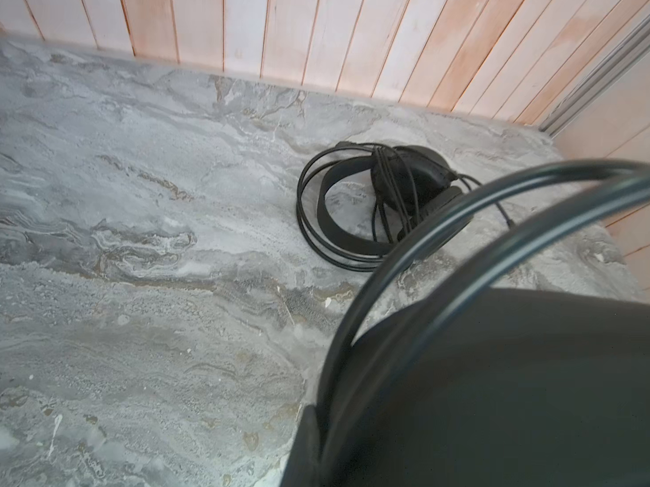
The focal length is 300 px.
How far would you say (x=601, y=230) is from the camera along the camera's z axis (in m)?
0.601

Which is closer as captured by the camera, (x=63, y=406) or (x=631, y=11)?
(x=63, y=406)

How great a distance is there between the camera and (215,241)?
36.1 centimetres

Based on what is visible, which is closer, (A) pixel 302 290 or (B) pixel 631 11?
(A) pixel 302 290

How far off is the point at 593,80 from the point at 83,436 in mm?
1010

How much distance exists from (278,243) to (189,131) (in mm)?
204

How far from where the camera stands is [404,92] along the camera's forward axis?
2.058 feet

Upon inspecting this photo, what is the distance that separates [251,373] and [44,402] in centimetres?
17.2

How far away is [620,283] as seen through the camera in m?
0.541

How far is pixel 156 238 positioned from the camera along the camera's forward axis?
1.125 feet

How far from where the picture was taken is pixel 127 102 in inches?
16.51

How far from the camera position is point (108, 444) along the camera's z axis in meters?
0.250

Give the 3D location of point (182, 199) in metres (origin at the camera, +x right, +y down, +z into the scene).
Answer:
(-0.178, -0.050, 0.374)

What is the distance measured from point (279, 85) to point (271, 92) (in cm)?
4.6

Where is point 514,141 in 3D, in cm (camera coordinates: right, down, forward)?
(41.8, -21.1, 66.3)

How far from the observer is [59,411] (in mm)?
252

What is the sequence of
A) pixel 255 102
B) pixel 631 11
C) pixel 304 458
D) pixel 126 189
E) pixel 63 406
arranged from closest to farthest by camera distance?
pixel 304 458 < pixel 63 406 < pixel 126 189 < pixel 255 102 < pixel 631 11

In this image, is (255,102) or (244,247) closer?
(244,247)

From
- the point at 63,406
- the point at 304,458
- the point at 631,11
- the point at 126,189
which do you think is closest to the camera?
the point at 304,458

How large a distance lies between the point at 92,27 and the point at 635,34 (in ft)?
3.160

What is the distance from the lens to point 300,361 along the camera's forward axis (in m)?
0.324

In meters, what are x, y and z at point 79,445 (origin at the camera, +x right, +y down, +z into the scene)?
(-0.205, 0.158, 0.245)

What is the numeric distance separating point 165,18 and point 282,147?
0.827 feet
